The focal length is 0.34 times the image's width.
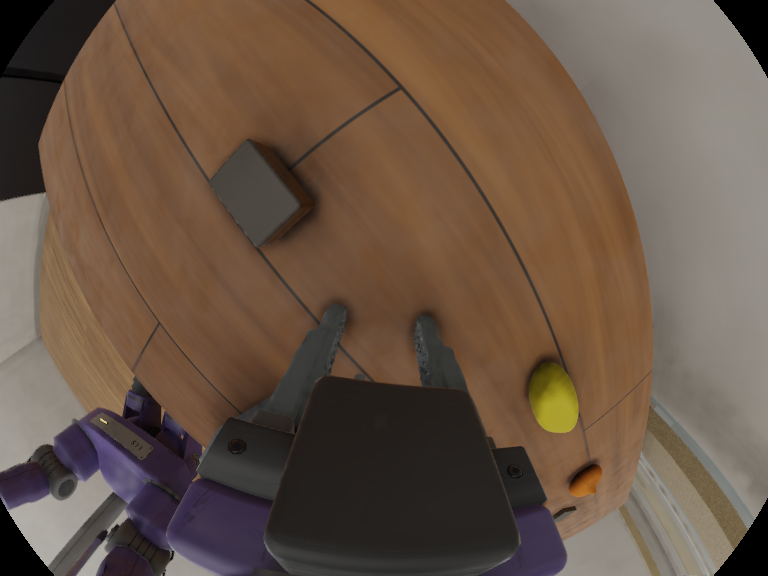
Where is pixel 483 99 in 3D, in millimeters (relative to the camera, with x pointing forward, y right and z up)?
(122, 60, 113)

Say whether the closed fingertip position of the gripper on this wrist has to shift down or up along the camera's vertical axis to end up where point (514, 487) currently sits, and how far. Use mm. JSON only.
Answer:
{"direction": "down", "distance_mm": 25}

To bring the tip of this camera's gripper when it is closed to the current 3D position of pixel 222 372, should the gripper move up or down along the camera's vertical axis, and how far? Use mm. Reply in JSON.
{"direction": "down", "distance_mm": 49}

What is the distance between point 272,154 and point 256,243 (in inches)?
2.07

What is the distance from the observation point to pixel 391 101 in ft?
0.410

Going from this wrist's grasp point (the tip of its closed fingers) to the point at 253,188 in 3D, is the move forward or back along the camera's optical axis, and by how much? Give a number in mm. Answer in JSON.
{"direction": "back", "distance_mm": 52}

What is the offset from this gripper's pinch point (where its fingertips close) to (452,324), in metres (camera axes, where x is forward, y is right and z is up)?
(0.000, 0.047, -0.002)

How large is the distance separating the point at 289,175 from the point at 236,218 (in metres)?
0.038

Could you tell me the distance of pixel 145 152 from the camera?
12.7 cm

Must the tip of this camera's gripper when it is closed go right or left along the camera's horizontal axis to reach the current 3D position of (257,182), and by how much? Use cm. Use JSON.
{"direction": "left", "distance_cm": 6.1}

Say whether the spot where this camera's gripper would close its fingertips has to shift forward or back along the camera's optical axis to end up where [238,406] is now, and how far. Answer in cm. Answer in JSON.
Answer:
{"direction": "forward", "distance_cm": 3.0}

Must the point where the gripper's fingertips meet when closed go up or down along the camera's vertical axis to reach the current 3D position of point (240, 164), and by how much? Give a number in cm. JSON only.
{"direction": "up", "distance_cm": 8.5}

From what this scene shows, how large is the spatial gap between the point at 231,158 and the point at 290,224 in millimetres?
50

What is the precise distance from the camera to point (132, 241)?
149mm

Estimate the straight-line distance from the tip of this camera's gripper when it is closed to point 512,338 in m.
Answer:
0.095

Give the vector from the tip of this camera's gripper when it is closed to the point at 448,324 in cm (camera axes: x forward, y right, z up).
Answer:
(0.0, 4.4, -0.2)

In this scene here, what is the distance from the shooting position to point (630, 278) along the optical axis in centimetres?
15.5

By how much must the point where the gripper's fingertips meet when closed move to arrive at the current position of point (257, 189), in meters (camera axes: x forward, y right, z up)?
(-0.052, -0.061, 0.071)

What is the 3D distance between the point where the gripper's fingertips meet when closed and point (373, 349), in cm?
2.1

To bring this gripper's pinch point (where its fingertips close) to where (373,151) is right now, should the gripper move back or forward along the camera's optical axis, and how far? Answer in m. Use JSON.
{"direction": "back", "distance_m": 0.032}
